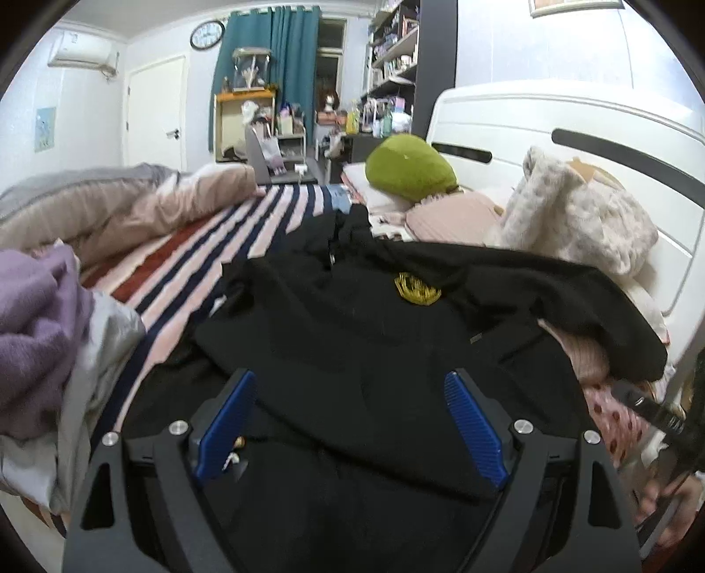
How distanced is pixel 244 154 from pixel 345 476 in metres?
2.96

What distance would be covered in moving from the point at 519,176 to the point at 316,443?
0.95 meters

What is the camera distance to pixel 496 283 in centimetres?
33.4

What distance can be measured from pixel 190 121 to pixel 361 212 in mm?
2955

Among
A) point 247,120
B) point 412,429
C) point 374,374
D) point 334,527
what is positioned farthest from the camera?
point 247,120

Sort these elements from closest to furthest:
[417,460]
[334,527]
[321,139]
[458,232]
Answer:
[334,527] < [417,460] < [458,232] < [321,139]

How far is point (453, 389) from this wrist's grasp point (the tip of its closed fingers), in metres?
0.05

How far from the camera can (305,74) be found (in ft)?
6.89

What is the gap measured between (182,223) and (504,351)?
2.890ft

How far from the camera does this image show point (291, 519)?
0.15 metres

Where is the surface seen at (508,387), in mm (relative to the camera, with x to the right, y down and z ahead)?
(173, 98, 248)

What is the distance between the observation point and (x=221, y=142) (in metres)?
2.31

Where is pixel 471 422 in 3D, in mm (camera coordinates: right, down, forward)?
(44, 46, 84)

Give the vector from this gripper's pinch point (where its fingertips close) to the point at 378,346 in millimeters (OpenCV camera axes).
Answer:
(35, 27, 204)

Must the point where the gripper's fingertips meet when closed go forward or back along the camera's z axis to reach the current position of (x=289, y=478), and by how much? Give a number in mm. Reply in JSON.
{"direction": "forward", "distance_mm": 50}

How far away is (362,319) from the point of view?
0.38m

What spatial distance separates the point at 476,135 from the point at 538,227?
835 millimetres

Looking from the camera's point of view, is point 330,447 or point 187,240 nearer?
point 330,447

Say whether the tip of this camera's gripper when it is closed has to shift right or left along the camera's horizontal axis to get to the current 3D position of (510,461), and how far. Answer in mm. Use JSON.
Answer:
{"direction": "right", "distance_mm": 47}

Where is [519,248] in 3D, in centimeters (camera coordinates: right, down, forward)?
(27.7, -8.1, 37.6)

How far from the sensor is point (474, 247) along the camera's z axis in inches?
16.14

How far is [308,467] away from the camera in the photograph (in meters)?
0.19

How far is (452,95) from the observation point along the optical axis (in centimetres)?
104.6

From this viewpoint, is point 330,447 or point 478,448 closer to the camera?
point 478,448

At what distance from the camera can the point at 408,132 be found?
1.39 metres

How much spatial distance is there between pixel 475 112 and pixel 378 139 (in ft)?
1.95

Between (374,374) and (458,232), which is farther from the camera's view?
(458,232)
